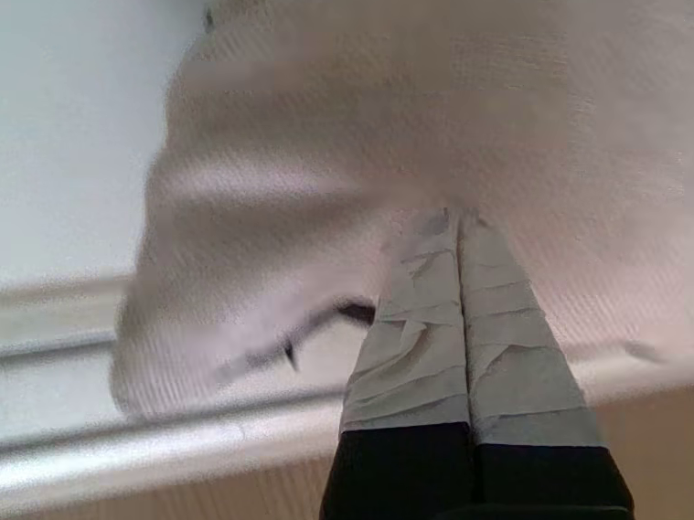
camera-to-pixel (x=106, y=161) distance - 25.8 centimetres.
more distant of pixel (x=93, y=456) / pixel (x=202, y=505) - Pixel (x=202, y=505).
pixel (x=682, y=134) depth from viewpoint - 14.1 centimetres.
